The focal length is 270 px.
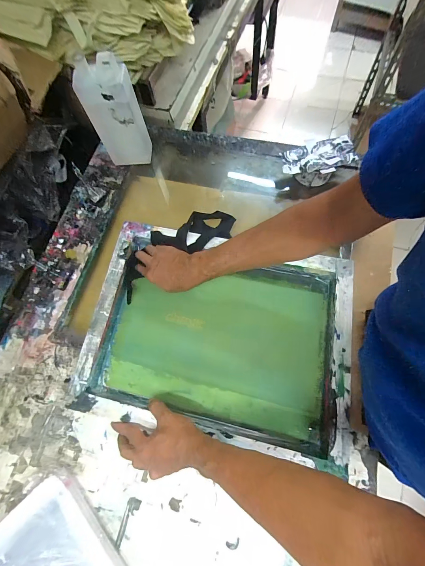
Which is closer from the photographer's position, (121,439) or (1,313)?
(121,439)

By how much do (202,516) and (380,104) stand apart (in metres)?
1.471

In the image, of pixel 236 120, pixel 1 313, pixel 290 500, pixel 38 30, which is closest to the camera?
pixel 290 500

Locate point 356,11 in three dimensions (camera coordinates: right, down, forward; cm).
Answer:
(93.7, -177.0, 173.4)

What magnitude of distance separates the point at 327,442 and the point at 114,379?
1.220 ft

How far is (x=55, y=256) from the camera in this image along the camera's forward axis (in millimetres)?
572

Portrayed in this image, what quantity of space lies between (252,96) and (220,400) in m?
1.577

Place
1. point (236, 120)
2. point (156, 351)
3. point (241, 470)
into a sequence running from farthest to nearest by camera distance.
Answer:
1. point (236, 120)
2. point (156, 351)
3. point (241, 470)

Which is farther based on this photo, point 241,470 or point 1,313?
point 1,313

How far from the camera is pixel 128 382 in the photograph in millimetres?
487

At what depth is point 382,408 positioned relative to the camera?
28.9cm

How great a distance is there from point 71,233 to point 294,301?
50.2 cm

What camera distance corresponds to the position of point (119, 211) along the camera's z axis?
0.625 metres

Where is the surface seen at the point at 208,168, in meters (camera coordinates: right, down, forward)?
(-0.010, -0.277, 0.644)

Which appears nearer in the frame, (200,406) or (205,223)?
(200,406)

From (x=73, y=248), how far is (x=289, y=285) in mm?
465

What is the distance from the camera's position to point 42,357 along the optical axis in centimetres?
51.1

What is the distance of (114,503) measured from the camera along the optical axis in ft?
1.413

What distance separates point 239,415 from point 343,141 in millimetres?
589

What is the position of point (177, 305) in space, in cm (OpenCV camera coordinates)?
(-6.8, 4.4, 52.1)

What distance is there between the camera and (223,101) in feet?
3.679

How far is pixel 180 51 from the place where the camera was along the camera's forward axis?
27.48 inches

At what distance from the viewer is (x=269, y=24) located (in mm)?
1212
